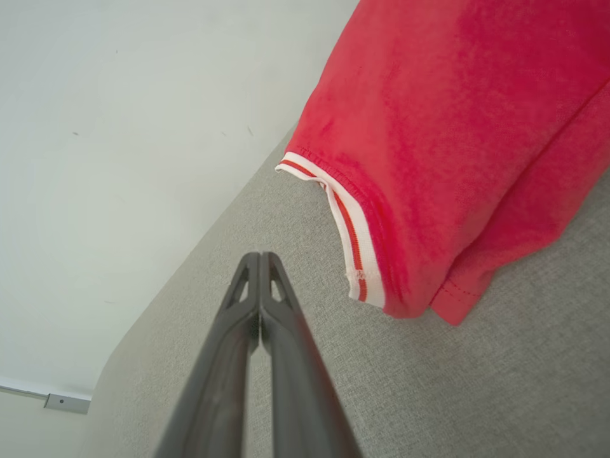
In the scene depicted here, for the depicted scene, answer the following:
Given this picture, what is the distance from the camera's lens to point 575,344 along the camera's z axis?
0.123 metres

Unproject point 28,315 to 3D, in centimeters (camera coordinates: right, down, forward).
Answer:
(-70.6, 22.2, 70.7)

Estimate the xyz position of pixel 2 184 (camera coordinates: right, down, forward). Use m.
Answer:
(-0.562, -0.084, 0.506)

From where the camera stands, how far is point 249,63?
491 millimetres

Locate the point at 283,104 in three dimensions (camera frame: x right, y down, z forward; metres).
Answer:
(-0.039, -0.219, 0.543)

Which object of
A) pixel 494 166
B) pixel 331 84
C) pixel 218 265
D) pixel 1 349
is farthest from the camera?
pixel 1 349

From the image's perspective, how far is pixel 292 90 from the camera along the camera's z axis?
0.533 metres

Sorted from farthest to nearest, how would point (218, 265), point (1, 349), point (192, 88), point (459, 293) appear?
1. point (1, 349)
2. point (192, 88)
3. point (218, 265)
4. point (459, 293)

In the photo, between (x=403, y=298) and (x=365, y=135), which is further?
(x=365, y=135)

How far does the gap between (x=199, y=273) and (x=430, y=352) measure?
30.7 cm

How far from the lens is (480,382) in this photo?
139 millimetres

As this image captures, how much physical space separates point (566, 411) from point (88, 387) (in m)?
1.232

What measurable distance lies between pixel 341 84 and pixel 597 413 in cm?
19.8

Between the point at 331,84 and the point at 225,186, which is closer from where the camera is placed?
the point at 331,84

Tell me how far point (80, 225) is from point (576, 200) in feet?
2.420

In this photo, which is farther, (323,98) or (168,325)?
(168,325)

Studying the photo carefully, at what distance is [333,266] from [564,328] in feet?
0.396

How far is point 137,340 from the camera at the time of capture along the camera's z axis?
476 mm

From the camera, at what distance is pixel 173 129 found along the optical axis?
1.719ft

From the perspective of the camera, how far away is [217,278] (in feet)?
1.106

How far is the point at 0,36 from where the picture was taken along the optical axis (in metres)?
0.379

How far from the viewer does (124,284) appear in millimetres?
715

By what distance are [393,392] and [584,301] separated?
0.089 metres
